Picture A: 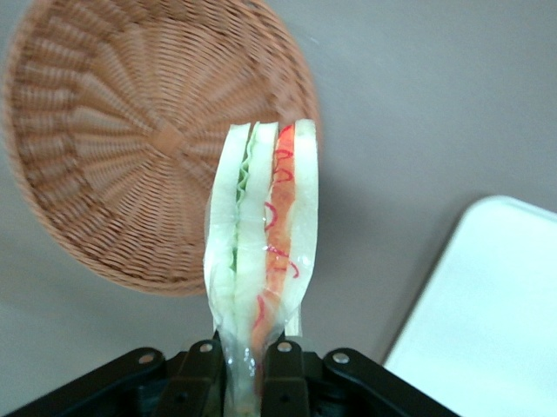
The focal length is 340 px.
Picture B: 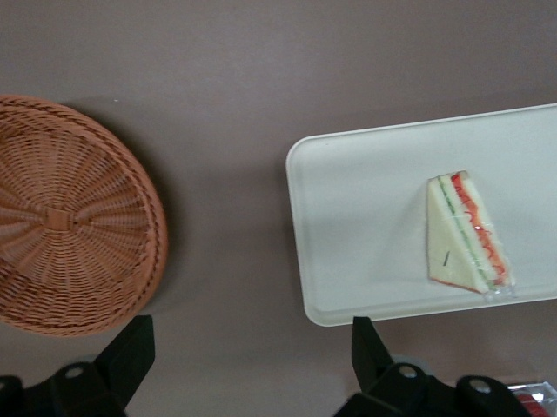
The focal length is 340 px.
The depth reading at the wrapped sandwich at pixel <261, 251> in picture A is 141 mm.
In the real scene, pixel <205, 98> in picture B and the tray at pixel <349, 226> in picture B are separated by 239 mm, point to point.
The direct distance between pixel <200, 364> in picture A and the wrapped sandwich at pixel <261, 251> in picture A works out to 50 mm.
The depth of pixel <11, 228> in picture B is 429 mm.
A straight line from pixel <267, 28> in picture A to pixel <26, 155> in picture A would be 256 mm long.
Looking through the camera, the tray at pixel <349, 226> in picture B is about 442 mm away.
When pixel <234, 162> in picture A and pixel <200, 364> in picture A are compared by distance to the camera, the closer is pixel <200, 364> in picture A.
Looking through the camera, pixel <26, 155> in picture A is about 319 mm away.
